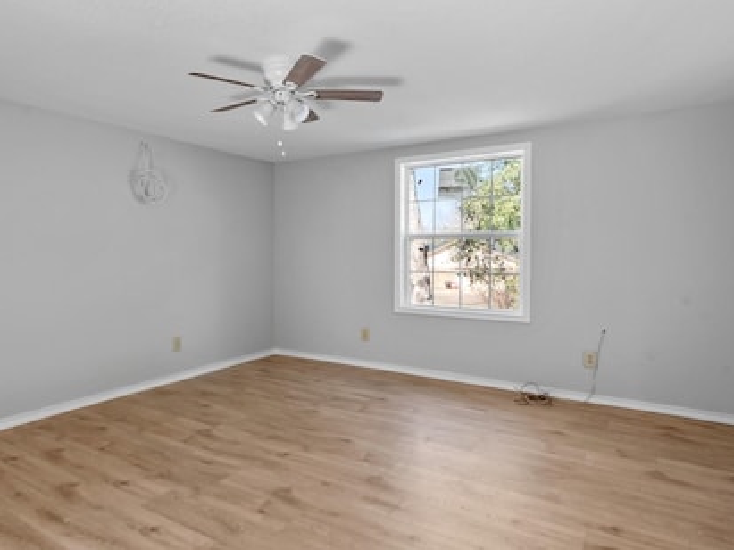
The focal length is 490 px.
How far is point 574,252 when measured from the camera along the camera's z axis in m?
4.28

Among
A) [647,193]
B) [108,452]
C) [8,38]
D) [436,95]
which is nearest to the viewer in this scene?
[8,38]

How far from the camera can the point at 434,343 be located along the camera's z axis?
15.8ft

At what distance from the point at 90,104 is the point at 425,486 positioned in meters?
3.29

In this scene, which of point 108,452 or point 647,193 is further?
point 647,193

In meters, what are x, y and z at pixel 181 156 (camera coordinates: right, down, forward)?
(-1.77, -1.12, 4.44)

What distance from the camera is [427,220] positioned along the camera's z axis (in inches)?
195

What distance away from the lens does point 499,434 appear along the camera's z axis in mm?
3375

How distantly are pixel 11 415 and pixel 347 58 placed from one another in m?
3.24

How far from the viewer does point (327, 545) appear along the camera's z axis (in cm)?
201

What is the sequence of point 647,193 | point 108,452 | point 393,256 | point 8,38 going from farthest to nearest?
1. point 393,256
2. point 647,193
3. point 108,452
4. point 8,38

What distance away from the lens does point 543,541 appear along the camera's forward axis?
7.08 ft

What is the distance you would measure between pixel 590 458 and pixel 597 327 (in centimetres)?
142

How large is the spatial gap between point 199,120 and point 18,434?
259cm

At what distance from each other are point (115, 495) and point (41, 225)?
213cm

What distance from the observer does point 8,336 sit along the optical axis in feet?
10.3

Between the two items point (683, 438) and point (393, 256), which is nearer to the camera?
point (683, 438)

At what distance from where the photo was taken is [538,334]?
4.41 m

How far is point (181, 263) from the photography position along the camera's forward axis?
4.49m

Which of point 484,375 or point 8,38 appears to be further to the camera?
point 484,375

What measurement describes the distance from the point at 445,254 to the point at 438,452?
7.43ft

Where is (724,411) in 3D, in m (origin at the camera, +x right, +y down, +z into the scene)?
(2.47, 0.96, 3.87)

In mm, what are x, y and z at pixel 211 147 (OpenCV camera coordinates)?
(-1554, -1262, 4698)
